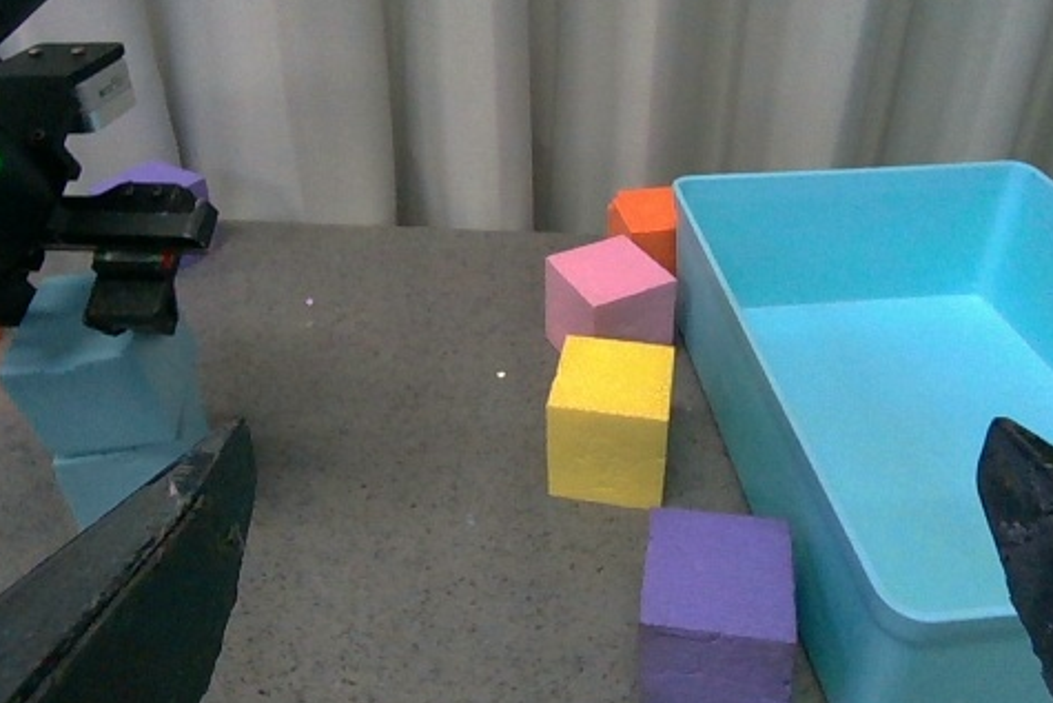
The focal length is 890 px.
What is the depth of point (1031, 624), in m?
0.09
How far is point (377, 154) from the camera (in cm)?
69.1
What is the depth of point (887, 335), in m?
0.57
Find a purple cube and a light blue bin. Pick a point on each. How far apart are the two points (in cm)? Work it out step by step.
Purple cube: at (719, 588), depth ~ 33.7 cm
Light blue bin: at (872, 311), depth ~ 59.5 cm
Gap in the image plane ~ 18.2 cm
Depth gap = 59.5 - 33.7 = 25.8 cm
Straight-line distance = sqrt(gap in the image plane**2 + depth gap**2) = sqrt(18.2**2 + 25.8**2) = 31.6 cm
